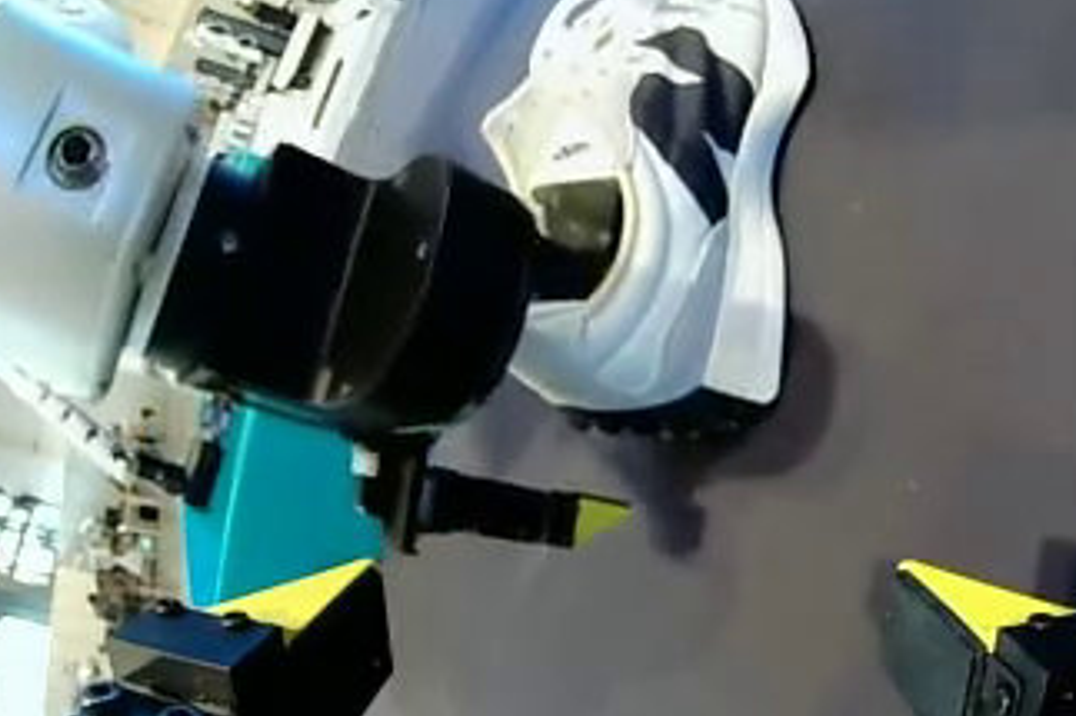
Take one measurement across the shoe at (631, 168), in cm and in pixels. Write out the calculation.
True span ≈ 12.4 cm
Opposite edges: (498, 156), (773, 182)
Span in pixels = √((773 − 498)² + (182 − 156)²) = 276 px
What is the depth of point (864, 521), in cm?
24.6
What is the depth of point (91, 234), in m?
0.128
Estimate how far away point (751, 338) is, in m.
0.291
